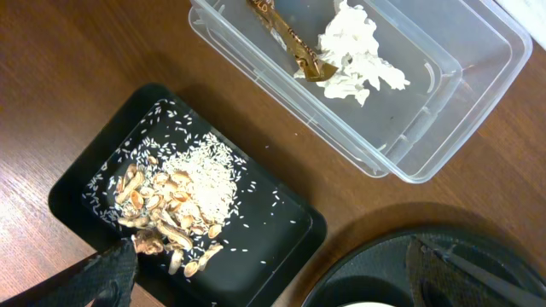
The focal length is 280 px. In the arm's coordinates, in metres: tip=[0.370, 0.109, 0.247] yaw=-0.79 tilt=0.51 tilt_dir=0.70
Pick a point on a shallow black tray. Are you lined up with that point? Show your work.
Shallow black tray: pixel (240, 281)
Going straight down, the gripper lands at: (263, 193)
Gap right in the image ≈ -0.028 m
Gap up in the image ≈ -0.110 m
Image right, in the arm's axes = (cos(yaw), sin(yaw)) = (cos(-0.79), sin(-0.79)) = (0.704, -0.710)
Image up, in the arm's axes = (-sin(yaw), cos(yaw)) = (0.710, 0.704)
Move = gap right * image right + gap up * image up = -0.028 * (0.704, -0.710) + (-0.110) * (0.710, 0.704) = (-0.098, -0.058) m
New position = tip + move = (0.370, 0.109) + (-0.098, -0.058) = (0.272, 0.051) m
Length of the move = sqrt((-0.098)^2 + (-0.058)^2) = 0.114 m
Lined up (within 0.02 m)? 0.114 >= 0.02, so no
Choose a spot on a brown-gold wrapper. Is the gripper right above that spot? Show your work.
Brown-gold wrapper: pixel (319, 71)
Going straight down, the gripper lands at: (263, 193)
Gap right in the image ≈ 0.061 m
Gap up in the image ≈ 0.141 m
Image right, in the arm's axes = (cos(yaw), sin(yaw)) = (cos(-0.79), sin(-0.79)) = (0.704, -0.710)
Image up, in the arm's axes = (-sin(yaw), cos(yaw)) = (0.710, 0.704)
Move = gap right * image right + gap up * image up = 0.061 * (0.704, -0.710) + 0.141 * (0.710, 0.704) = (0.143, 0.056) m
New position = tip + move = (0.370, 0.109) + (0.143, 0.056) = (0.513, 0.165) m
Length of the move = sqrt(0.143^2 + 0.056^2) = 0.154 m
Lined up (within 0.02 m)? 0.154 >= 0.02, so no
